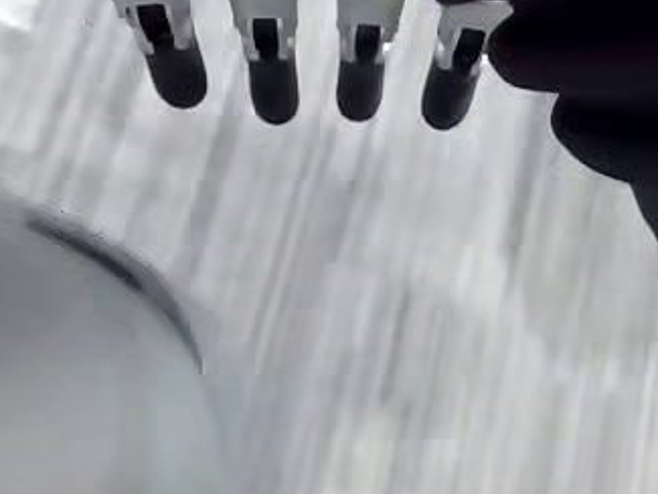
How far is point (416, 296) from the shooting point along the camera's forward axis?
2.638 ft

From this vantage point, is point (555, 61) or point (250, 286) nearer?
point (555, 61)

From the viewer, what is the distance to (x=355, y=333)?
75.7cm

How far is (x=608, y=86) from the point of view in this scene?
6.7cm

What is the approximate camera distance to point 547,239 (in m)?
0.93

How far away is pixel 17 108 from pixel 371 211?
1.329 feet

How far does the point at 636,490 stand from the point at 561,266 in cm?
42.5

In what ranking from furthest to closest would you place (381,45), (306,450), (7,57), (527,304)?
(527,304) → (306,450) → (7,57) → (381,45)

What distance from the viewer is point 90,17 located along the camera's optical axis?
23.39 inches

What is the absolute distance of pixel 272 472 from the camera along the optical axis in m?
0.70

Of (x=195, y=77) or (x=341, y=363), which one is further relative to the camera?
(x=341, y=363)

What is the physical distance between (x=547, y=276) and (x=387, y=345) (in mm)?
309

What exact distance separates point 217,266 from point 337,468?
293 mm

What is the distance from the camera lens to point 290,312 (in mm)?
711

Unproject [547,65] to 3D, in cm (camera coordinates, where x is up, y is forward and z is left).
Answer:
(2.3, 7.5, -2.7)

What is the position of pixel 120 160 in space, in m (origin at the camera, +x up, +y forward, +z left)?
(0.086, 0.610, 0.207)

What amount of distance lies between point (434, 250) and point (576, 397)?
0.37 m

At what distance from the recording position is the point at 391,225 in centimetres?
78.2

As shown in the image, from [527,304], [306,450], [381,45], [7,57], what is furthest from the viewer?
[527,304]

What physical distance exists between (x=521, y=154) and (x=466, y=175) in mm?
115

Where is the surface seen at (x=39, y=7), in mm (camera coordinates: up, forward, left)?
(225, 571, 271)

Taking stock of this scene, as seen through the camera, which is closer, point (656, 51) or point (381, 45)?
point (656, 51)

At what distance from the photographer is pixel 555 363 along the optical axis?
93.7 cm
